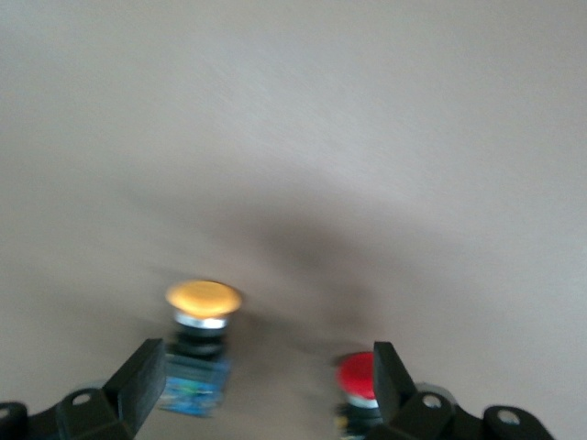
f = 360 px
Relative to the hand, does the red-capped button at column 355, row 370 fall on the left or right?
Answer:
From what I can see, right.
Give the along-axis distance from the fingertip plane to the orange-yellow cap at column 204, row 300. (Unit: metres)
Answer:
Looks like 0.052 metres.
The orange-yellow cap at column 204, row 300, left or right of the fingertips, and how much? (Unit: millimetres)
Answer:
Roughly 43 millimetres to the left.
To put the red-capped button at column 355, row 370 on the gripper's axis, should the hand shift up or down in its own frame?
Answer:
Shift down.
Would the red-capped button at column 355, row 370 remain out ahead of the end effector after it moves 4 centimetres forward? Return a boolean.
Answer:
True
